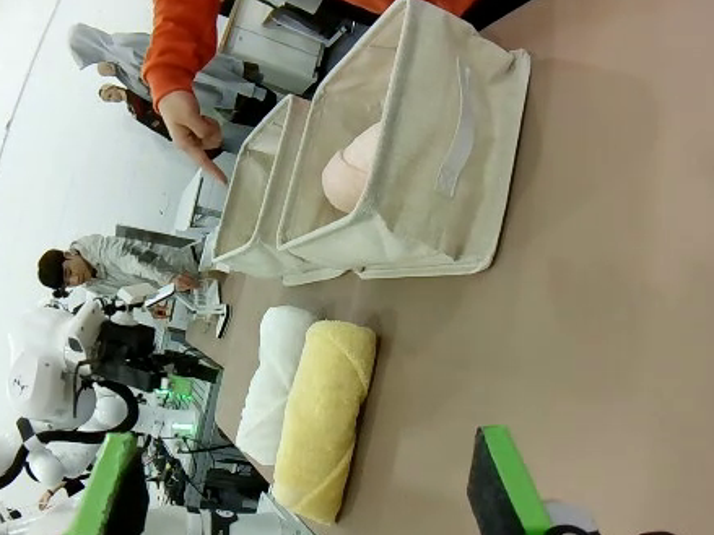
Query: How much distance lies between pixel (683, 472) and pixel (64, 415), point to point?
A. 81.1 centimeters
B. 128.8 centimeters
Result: A.
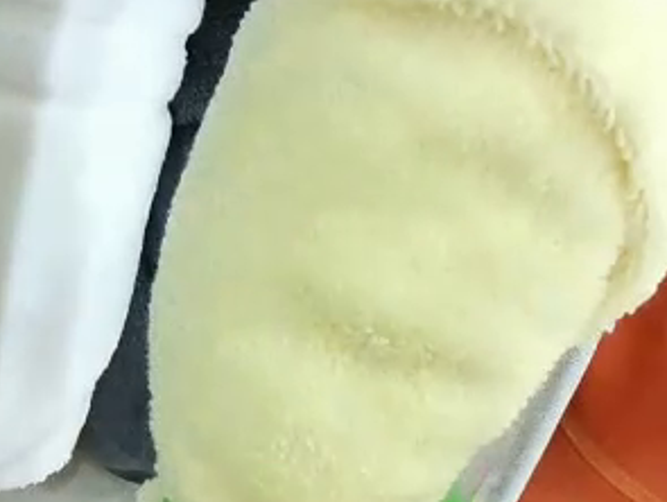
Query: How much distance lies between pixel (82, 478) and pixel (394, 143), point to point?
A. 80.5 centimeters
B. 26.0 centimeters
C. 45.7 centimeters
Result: B.
